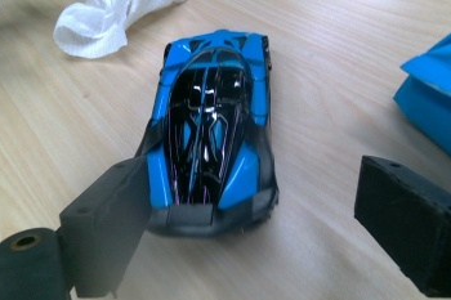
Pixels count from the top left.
> Which is at less depth: the wipe located at (93, 22) or the blue wipes pack located at (449, 98)? Answer in JSON.
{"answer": "blue wipes pack"}
> Can you estimate how wide the blue toy car located at (205, 144) actually is in inches? Answer in JSON.
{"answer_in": 2.4}
> Give me the range from the camera to the blue toy car located at (205, 144). I need it in inches. Answer in JSON.
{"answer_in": 4.9}
